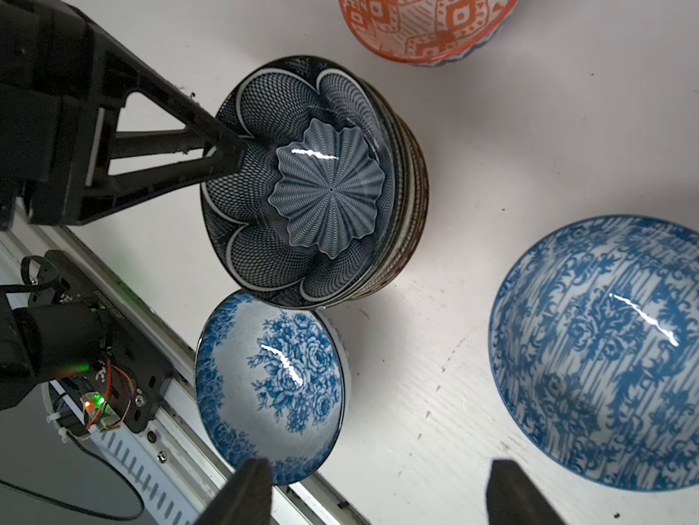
In this photo, of the surface at (x=268, y=216) and the surface at (x=383, y=460), the more distant one is the surface at (x=383, y=460).
Along the camera's viewing axis, the surface at (x=528, y=428) is 0.20 m out.
The surface at (x=542, y=405) is at a depth of 0.22 m.
In this image, the depth of the surface at (x=547, y=54) is roughly 0.25 m.
